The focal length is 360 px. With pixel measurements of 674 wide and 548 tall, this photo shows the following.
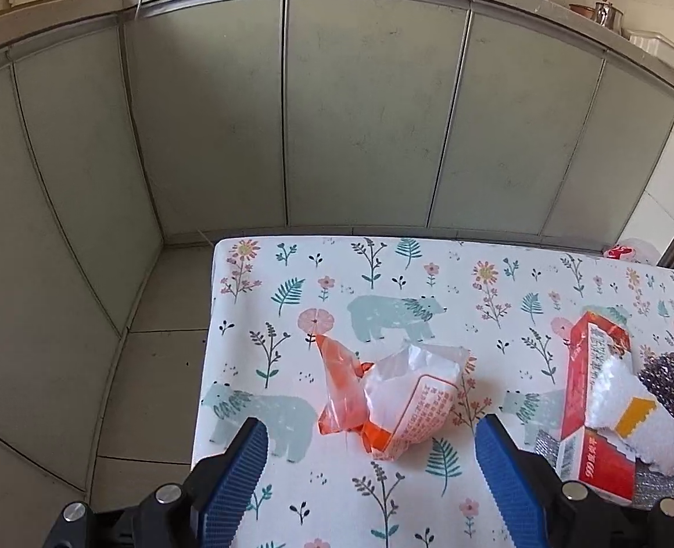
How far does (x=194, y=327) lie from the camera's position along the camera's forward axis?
805 millimetres

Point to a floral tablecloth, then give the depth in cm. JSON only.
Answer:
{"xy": [389, 516], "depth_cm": 13.6}

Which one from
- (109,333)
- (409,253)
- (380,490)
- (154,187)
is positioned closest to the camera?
(380,490)

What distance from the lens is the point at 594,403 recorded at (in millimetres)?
129

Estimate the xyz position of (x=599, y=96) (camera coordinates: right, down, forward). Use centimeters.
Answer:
(67.2, -51.9, 68.6)

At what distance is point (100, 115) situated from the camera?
57.9 cm

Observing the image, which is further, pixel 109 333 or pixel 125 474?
pixel 109 333

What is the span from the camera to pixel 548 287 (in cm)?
25.0

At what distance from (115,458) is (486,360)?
0.721 meters

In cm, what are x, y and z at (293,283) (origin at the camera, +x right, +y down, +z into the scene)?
(-2.9, 0.6, 24.1)

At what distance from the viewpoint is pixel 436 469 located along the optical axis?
0.506 ft

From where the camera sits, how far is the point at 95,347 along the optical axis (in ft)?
1.984

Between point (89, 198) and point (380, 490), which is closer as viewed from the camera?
point (380, 490)

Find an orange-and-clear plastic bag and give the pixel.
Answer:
(394,394)

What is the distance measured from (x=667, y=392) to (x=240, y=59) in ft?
2.823

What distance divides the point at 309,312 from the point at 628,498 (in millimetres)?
215

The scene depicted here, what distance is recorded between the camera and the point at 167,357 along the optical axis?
74.2 cm

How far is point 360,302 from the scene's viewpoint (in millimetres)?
233

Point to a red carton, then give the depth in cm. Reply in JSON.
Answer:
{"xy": [578, 379], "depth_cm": 17.2}

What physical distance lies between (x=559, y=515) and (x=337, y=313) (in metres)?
0.181
